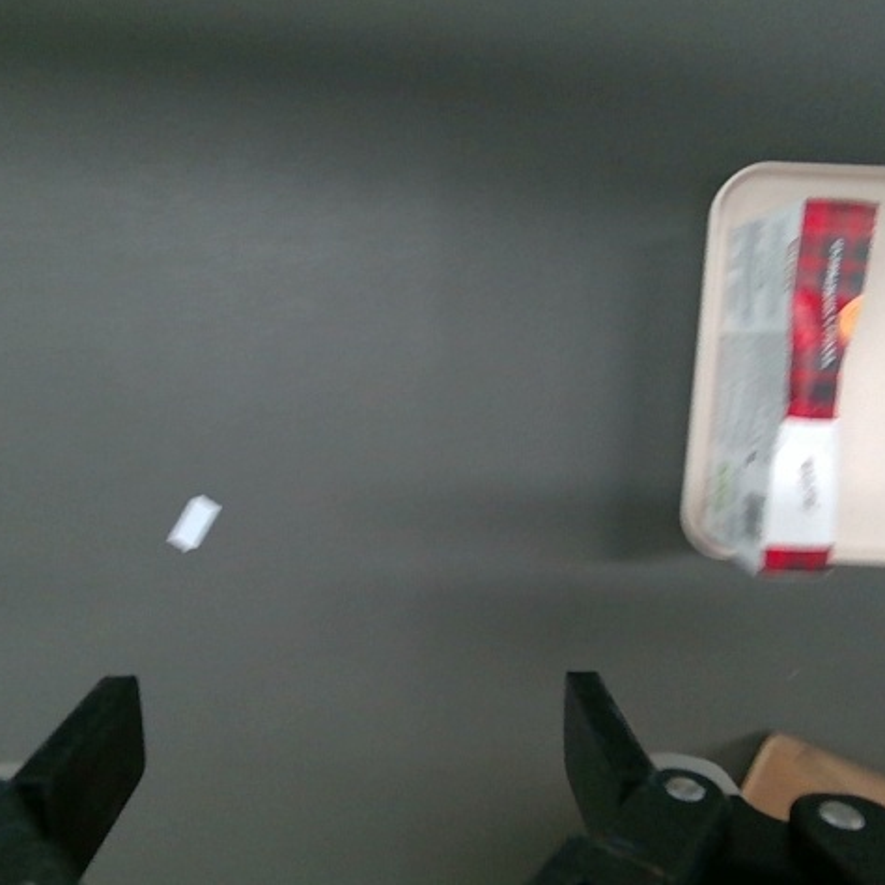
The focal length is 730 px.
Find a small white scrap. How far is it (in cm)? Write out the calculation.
Location: (193, 523)
Edges: (177, 550), (208, 499)
Size in the image = sqrt((208 - 177)**2 + (550 - 499)**2) = 60 px
Real size ~ 4.3 cm
Distance from the camera = focal length * real size / size in the image = 730 * 4.3 / 60 = 52.3 cm
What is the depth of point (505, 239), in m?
0.482
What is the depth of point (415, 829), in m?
0.528
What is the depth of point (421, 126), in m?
0.473
